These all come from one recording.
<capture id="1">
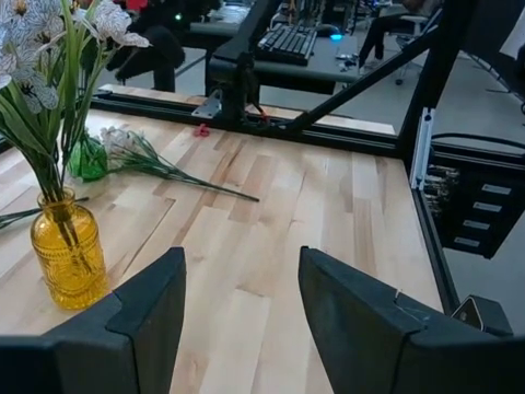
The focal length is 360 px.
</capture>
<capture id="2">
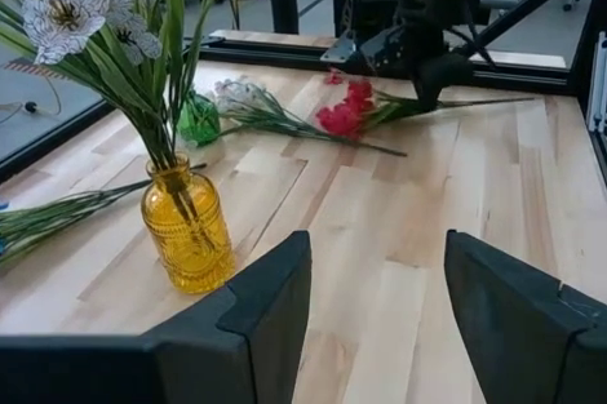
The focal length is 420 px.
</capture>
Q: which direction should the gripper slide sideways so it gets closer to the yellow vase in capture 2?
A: left
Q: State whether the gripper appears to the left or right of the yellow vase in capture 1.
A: right
